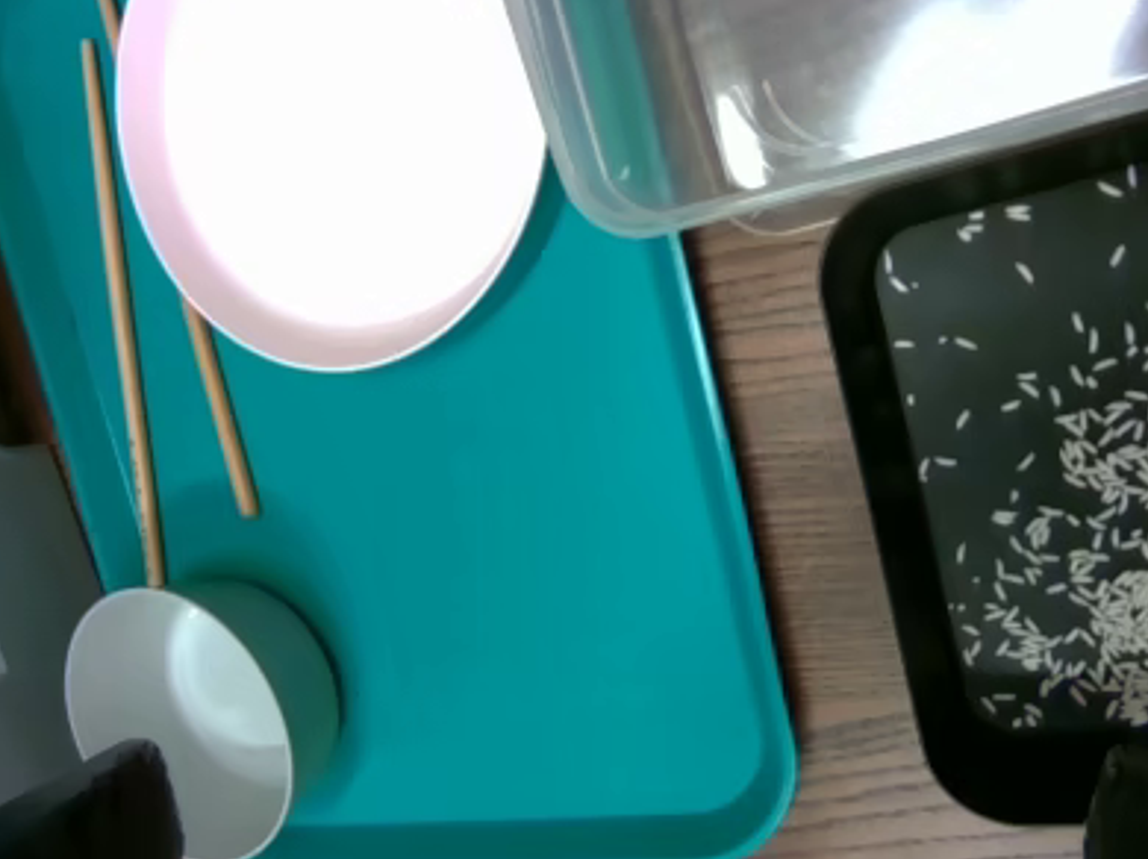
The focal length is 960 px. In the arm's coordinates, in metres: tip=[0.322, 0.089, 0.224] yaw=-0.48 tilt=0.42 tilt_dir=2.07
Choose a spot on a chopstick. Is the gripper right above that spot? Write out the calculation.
Chopstick: pixel (207, 378)
Spot straight below the gripper: (877, 422)
Error right in the picture ≈ -0.274 m
Error up in the picture ≈ 0.000 m
Picture right, in the arm's axes = (cos(yaw), sin(yaw)) = (cos(-0.48), sin(-0.48)) = (0.887, -0.462)
Picture up, in the arm's axes = (-sin(yaw), cos(yaw)) = (0.462, 0.887)
Move = error right * picture right + error up * picture up = -0.274 * (0.887, -0.462) + 0.000 * (0.462, 0.887) = (-0.243, 0.127) m
New position = tip + move = (0.322, 0.089) + (-0.243, 0.127) = (0.079, 0.216) m
Distance to move = sqrt((-0.243)^2 + 0.127^2) = 0.274 m
Lined up (within 0.02 m)? 0.274 >= 0.02, so no
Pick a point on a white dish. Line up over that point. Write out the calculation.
White dish: pixel (331, 136)
Spot straight below the gripper: (877, 422)
Error right in the picture ≈ -0.204 m
Error up in the picture ≈ 0.095 m
Picture right, in the arm's axes = (cos(yaw), sin(yaw)) = (cos(-0.48), sin(-0.48)) = (0.887, -0.462)
Picture up, in the arm's axes = (-sin(yaw), cos(yaw)) = (0.462, 0.887)
Move = error right * picture right + error up * picture up = -0.204 * (0.887, -0.462) + 0.095 * (0.462, 0.887) = (-0.137, 0.179) m
New position = tip + move = (0.322, 0.089) + (-0.137, 0.179) = (0.185, 0.268) m
Distance to move = sqrt((-0.137)^2 + 0.179^2) = 0.225 m
Already lined up (within 0.02 m)? 0.225 >= 0.02, so no
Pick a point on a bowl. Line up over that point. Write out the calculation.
Bowl: pixel (201, 675)
Spot straight below the gripper: (877, 422)
Error right in the picture ≈ -0.293 m
Error up in the picture ≈ -0.138 m
Picture right, in the arm's axes = (cos(yaw), sin(yaw)) = (cos(-0.48), sin(-0.48)) = (0.887, -0.462)
Picture up, in the arm's axes = (-sin(yaw), cos(yaw)) = (0.462, 0.887)
Move = error right * picture right + error up * picture up = -0.293 * (0.887, -0.462) + (-0.138) * (0.462, 0.887) = (-0.324, 0.013) m
New position = tip + move = (0.322, 0.089) + (-0.324, 0.013) = (-0.002, 0.102) m
Distance to move = sqrt((-0.324)^2 + 0.013^2) = 0.324 m
Already lined up (within 0.02 m)? 0.324 >= 0.02, so no
